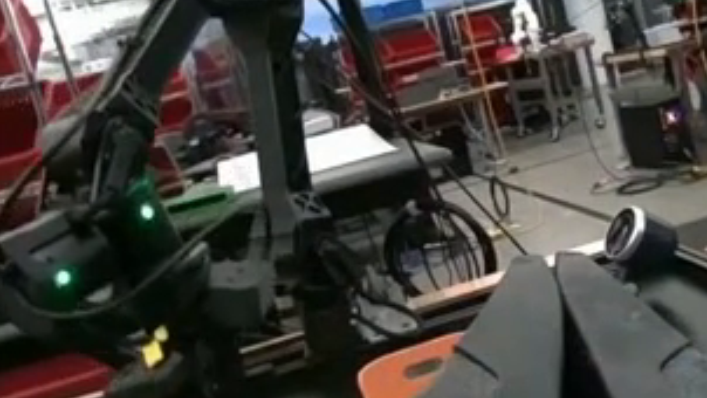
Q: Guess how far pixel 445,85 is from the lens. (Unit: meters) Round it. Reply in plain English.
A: Pixel 445,85 has a depth from the camera of 4.81 m.
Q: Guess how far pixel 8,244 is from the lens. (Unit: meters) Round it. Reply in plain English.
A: Pixel 8,244 has a depth from the camera of 0.56 m.
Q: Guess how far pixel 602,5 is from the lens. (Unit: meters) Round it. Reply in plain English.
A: Pixel 602,5 has a depth from the camera of 5.00 m.
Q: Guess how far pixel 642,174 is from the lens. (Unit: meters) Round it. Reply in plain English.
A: Pixel 642,174 has a depth from the camera of 4.41 m.
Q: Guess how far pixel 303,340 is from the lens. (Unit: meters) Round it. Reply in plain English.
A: Pixel 303,340 has a depth from the camera of 0.81 m.
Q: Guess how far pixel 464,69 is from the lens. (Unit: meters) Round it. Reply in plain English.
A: Pixel 464,69 has a depth from the camera of 5.00 m.
